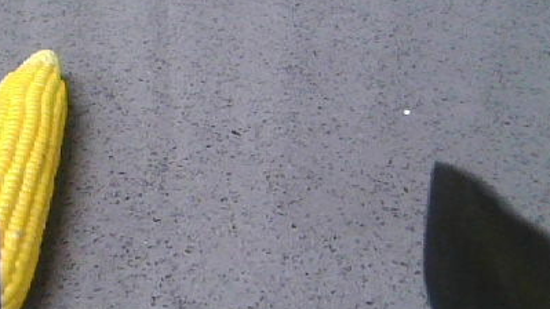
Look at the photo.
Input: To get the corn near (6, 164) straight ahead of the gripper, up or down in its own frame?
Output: Down.
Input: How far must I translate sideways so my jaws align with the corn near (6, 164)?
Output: Left: 9.6 centimetres.
